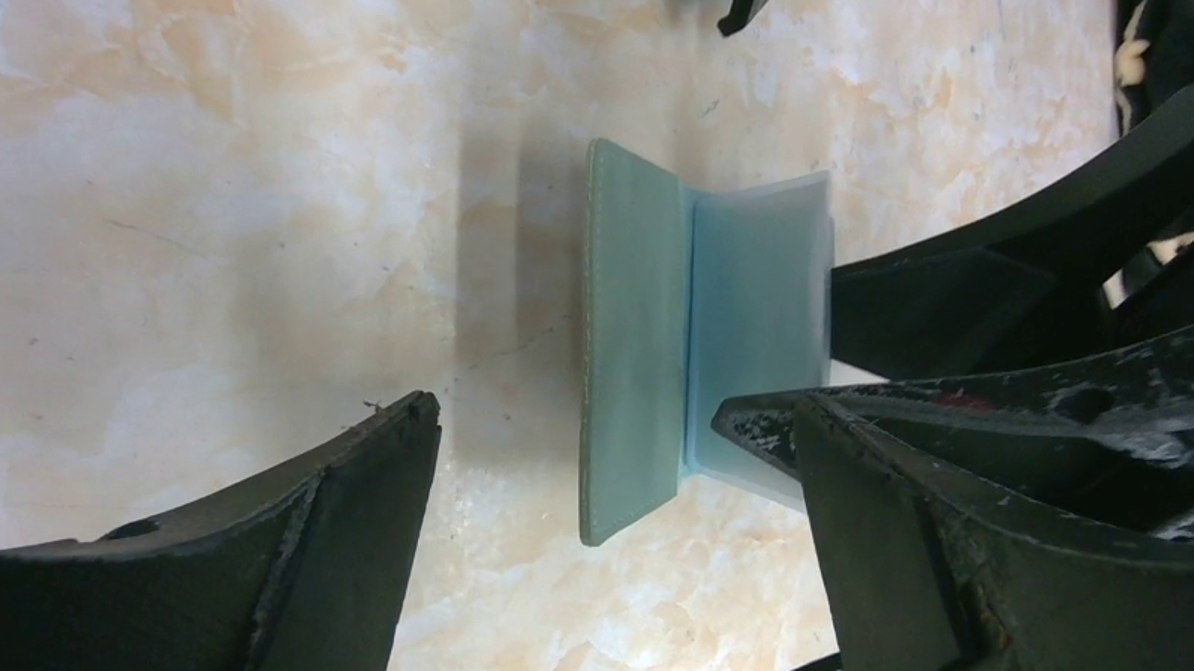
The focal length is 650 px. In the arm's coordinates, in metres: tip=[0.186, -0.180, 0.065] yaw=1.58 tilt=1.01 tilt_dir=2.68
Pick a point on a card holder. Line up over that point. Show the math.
Card holder: pixel (635, 340)
Going straight down, the gripper lands at: (507, 387)
Gap right in the image: about 0.024 m
Gap up in the image: about 0.015 m
Image right, in the arm's axes = (cos(yaw), sin(yaw)) = (cos(1.58), sin(1.58)) = (-0.009, 1.000)
Image up, in the arm's axes = (-sin(yaw), cos(yaw)) = (-1.000, -0.009)
Move = gap right * image right + gap up * image up = 0.024 * (-0.009, 1.000) + 0.015 * (-1.000, -0.009) = (-0.015, 0.024) m
Goal = tip + move = (0.186, -0.180) + (-0.015, 0.024) = (0.171, -0.156) m
Length of the move = sqrt((-0.015)^2 + 0.024^2) = 0.028 m
Lined up before the move (within 0.02 m)? 0.028 >= 0.02, so no
